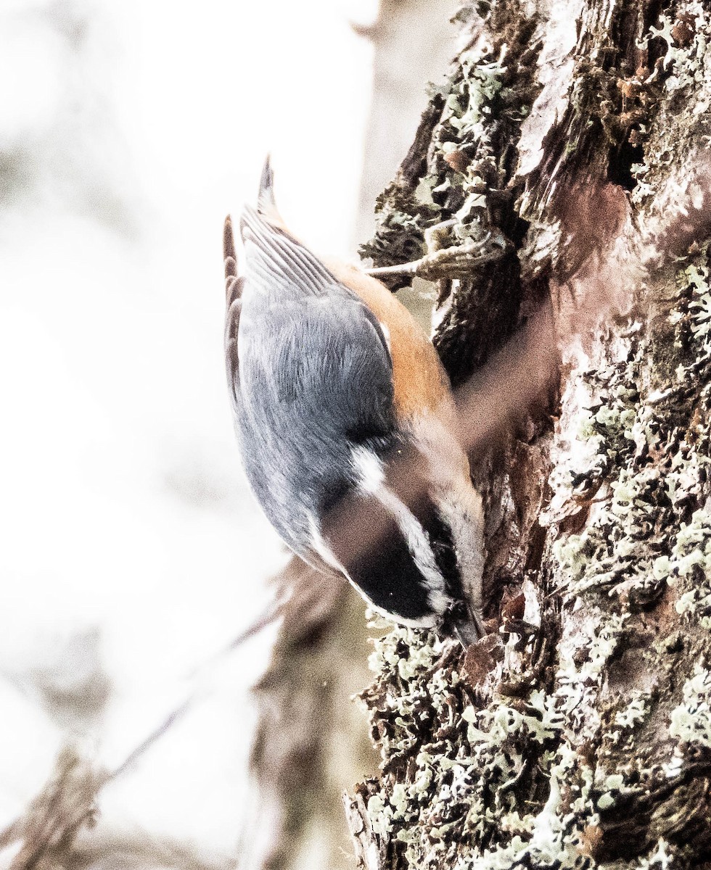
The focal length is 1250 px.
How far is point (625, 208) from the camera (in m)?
0.23
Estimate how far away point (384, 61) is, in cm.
37.1
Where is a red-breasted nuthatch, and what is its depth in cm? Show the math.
Position in the image: (349, 428)
Edge pixels: (244, 209), (463, 644)
Span in pixels = √((463 − 244)² + (644 − 209)²) = 487 px
True span ≈ 10.2 cm
Distance from the camera = focal length × true span / span in pixels = 1250 × 10.2 / 487 = 26.2 cm
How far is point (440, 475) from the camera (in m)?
0.25
